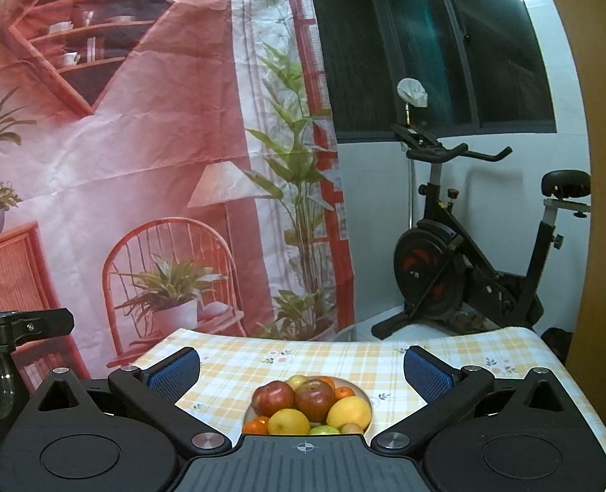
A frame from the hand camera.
Query: Point (448, 70) or point (330, 200), which one's closer?
A: point (330, 200)
B: point (448, 70)
Result: A
Query: Point (103, 231) or point (255, 331), which one's closer?
A: point (255, 331)
B: point (103, 231)
Result: B
Query: Point (291, 212) or point (397, 81), which one's closer?
A: point (291, 212)
B: point (397, 81)
Result: A
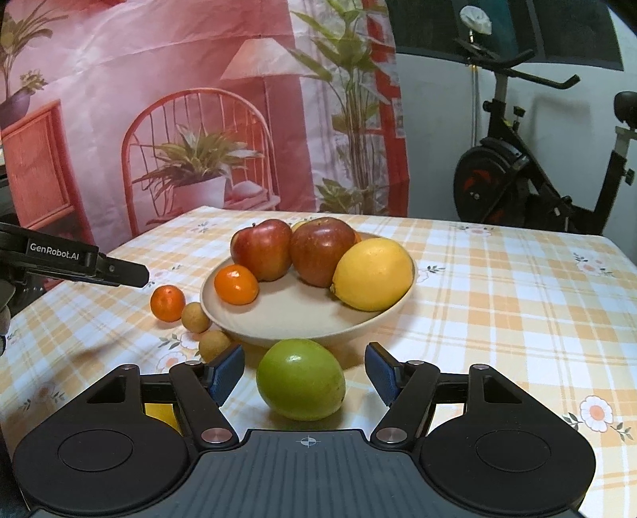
Query: Point (314, 62) or point (294, 433), which one's closer?
A: point (294, 433)
B: point (314, 62)
Result: A
Query: Point (354, 301) or point (484, 205), which one's closer?
A: point (354, 301)
B: point (484, 205)
Result: A
Query: Point (186, 187) or point (545, 213), which one's closer?
A: point (545, 213)
B: point (186, 187)
Result: B
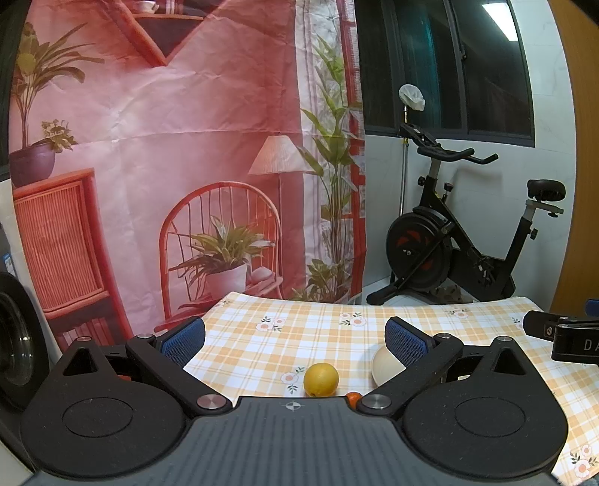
Query: Point (349, 148) or point (355, 278), which one's closer?
A: point (349, 148)
B: point (355, 278)
Result: A
Query: Point (494, 187) or point (237, 317), which one's closer?
A: point (494, 187)
B: point (237, 317)
Result: B
Query: Point (94, 127) or point (487, 250), which one's closer?
A: point (487, 250)
B: point (94, 127)
Result: B
